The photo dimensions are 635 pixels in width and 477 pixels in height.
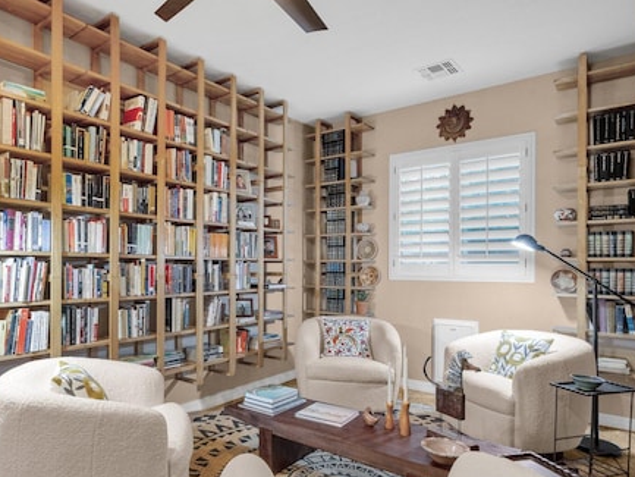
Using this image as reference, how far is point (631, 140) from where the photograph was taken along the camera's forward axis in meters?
3.67

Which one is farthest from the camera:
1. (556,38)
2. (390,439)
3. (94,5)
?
(556,38)

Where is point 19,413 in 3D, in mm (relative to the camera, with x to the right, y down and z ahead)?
(-1097, 642, 1530)

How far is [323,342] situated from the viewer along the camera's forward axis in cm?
390

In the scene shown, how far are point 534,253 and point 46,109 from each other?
12.9 feet

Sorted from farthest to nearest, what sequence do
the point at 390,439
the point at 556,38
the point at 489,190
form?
the point at 489,190, the point at 556,38, the point at 390,439

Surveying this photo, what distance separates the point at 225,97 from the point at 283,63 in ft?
2.13

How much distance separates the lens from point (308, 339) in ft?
12.3

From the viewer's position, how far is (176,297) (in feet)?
11.2

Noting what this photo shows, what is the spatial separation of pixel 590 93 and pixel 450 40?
135 centimetres

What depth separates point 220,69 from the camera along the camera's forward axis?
12.9 feet

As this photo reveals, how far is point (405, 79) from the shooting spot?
4.25 metres

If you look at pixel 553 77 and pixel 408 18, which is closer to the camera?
pixel 408 18

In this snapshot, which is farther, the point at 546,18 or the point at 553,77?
the point at 553,77

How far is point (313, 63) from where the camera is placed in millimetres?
3863

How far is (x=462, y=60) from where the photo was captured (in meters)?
3.90

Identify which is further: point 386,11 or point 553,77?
point 553,77

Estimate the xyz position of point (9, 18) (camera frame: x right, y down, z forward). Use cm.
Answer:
(-190, -136, 270)

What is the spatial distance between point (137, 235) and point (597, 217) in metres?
3.52

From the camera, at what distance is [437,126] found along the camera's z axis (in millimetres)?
4711

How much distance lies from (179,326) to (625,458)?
3171 mm

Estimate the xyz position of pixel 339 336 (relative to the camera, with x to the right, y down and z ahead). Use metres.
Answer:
(0.18, 0.85, 3.91)

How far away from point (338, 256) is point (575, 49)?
106 inches
